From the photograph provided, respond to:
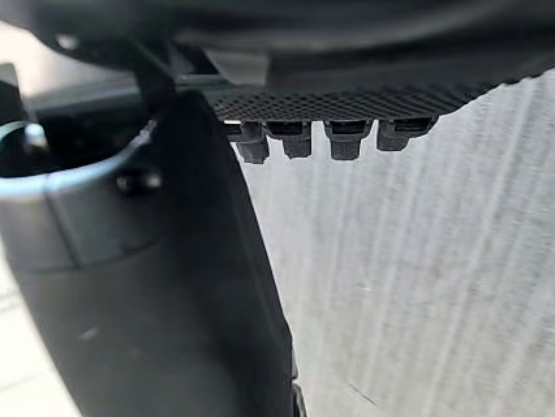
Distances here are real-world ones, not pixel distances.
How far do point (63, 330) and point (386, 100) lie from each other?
0.223ft

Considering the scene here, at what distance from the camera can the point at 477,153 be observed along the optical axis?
0.598m

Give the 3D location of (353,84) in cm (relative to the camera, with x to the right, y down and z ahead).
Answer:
(1.2, -1.9, 6.0)

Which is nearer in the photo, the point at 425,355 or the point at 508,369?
the point at 508,369

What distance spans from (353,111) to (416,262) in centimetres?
69.1

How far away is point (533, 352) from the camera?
0.571 metres

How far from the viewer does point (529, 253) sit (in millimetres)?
555

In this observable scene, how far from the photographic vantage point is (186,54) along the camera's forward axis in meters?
0.055

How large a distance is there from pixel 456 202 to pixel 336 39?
657mm

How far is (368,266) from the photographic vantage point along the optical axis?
0.816m

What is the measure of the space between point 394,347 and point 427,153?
0.411 meters

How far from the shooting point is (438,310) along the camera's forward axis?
0.696m

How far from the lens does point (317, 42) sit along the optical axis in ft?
0.167

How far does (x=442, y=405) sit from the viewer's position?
721 millimetres

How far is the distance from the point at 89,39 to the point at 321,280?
0.920 m

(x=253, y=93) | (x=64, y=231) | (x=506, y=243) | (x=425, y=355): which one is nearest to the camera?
(x=64, y=231)

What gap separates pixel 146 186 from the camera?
1.85 inches

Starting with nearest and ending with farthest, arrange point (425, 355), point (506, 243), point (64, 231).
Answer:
point (64, 231), point (506, 243), point (425, 355)

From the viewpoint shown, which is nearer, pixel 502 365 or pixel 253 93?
pixel 253 93

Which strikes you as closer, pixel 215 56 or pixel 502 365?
pixel 215 56

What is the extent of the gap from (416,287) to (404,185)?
7.82 inches

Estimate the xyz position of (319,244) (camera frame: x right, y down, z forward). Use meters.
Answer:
(0.099, 0.086, 0.922)

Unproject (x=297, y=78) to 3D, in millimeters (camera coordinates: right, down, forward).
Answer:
(3, -19, 58)
